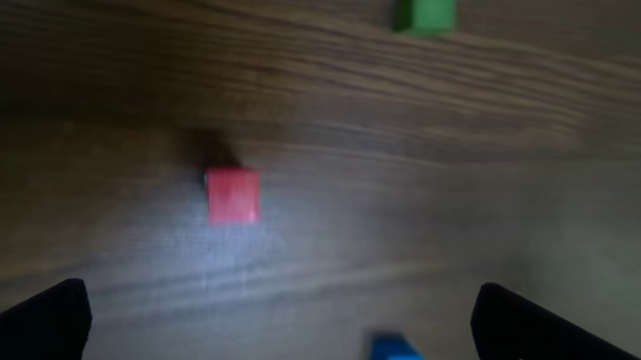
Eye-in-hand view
[INFO] the red cube at (231,194) lateral side: left
[INFO] the red cube at (231,194) distance to camera (centimetres): 20.1
